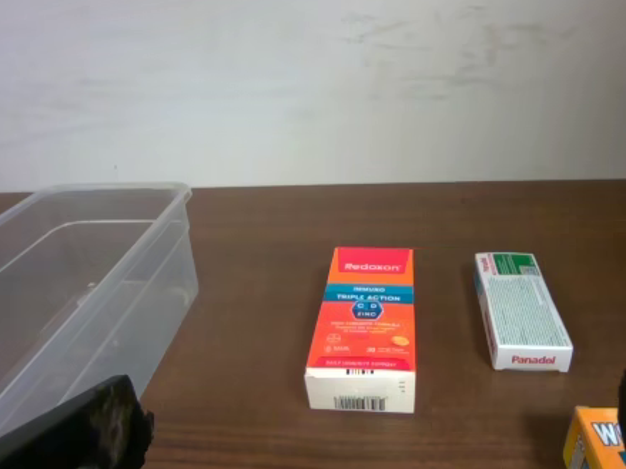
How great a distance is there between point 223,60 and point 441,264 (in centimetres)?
36.5

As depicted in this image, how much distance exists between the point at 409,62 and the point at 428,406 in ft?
1.347

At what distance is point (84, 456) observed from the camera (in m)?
0.082

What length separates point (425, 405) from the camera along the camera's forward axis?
303 mm

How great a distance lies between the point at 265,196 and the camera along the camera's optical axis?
62.3 cm

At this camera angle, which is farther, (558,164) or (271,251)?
(558,164)

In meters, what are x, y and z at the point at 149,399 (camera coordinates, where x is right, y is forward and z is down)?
(-0.113, 0.334, 0.115)

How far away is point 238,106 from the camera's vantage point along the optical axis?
1.992ft

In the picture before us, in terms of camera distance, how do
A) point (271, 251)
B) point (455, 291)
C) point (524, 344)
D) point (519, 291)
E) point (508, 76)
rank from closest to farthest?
point (524, 344), point (519, 291), point (455, 291), point (271, 251), point (508, 76)

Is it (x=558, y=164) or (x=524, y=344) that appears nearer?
(x=524, y=344)

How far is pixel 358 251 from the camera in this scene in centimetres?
39.9

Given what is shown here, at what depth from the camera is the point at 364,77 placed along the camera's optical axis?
0.568 metres

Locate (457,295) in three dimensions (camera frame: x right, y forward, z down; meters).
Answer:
(0.128, 0.400, 0.054)

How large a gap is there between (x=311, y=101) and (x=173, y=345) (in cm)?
35.1

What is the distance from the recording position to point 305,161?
634 mm

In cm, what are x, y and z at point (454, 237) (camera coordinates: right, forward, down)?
(15.3, 48.7, 0.3)

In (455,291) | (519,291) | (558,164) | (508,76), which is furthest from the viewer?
(558,164)

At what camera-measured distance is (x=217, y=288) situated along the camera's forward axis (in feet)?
1.455

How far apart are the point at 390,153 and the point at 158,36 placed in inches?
12.56

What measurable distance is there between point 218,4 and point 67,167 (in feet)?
1.046

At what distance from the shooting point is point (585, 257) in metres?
0.432

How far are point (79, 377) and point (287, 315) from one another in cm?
17.3

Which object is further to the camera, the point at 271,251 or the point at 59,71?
the point at 59,71
